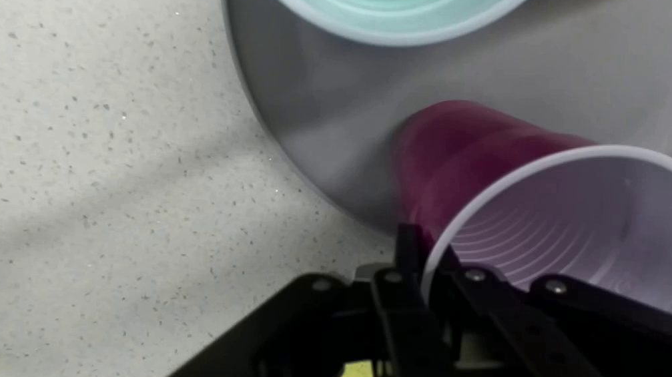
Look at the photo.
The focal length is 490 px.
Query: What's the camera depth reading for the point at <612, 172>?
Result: 17.5 centimeters.
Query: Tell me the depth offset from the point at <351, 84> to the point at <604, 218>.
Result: -6.0 centimeters.
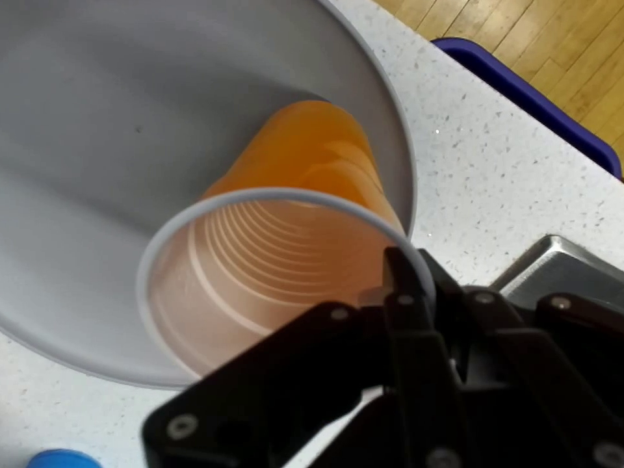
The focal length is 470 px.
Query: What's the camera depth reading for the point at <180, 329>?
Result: 17.3 centimeters.
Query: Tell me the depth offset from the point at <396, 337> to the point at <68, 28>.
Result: 11.6 centimeters.
